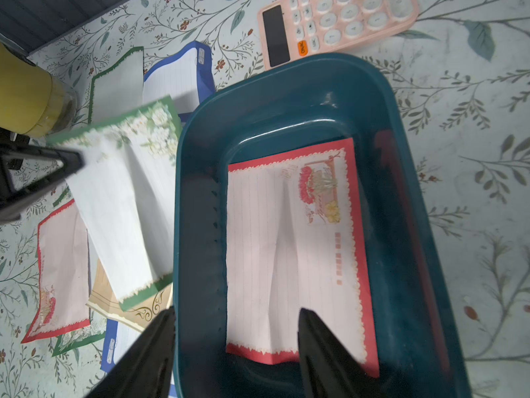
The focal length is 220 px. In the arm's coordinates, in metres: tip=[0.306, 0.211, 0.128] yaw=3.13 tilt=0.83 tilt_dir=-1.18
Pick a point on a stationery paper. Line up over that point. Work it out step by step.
Stationery paper: pixel (295, 249)
Going straight down, the gripper lands at: (290, 294)
Error right in the image: about 0.008 m
Error up in the image: about 0.035 m
Image right, in the arm's axes = (cos(yaw), sin(yaw)) = (cos(3.13), sin(3.13)) = (-1.000, 0.012)
Image up, in the arm's axes = (-sin(yaw), cos(yaw)) = (-0.012, -1.000)
Move = error right * image right + error up * image up = 0.008 * (-1.000, 0.012) + 0.035 * (-0.012, -1.000) = (-0.008, -0.035) m
Target = tip + move = (0.306, 0.211) + (-0.008, -0.035) = (0.298, 0.176) m
Length of the move = sqrt((-0.008)^2 + (-0.035)^2) = 0.036 m
Lined up before moving (within 0.02 m)? 0.036 >= 0.02, so no
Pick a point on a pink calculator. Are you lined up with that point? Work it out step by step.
Pink calculator: pixel (304, 28)
Going straight down, the gripper lands at: (290, 294)
Error right in the image: about 0.032 m
Error up in the image: about 0.242 m
Image right, in the arm's axes = (cos(yaw), sin(yaw)) = (cos(3.13), sin(3.13)) = (-1.000, 0.012)
Image up, in the arm's axes = (-sin(yaw), cos(yaw)) = (-0.012, -1.000)
Move = error right * image right + error up * image up = 0.032 * (-1.000, 0.012) + 0.242 * (-0.012, -1.000) = (-0.035, -0.242) m
Target = tip + move = (0.306, 0.211) + (-0.035, -0.242) = (0.271, -0.031) m
Length of the move = sqrt((-0.035)^2 + (-0.242)^2) = 0.245 m
Lined up (within 0.02 m)? 0.245 >= 0.02, so no
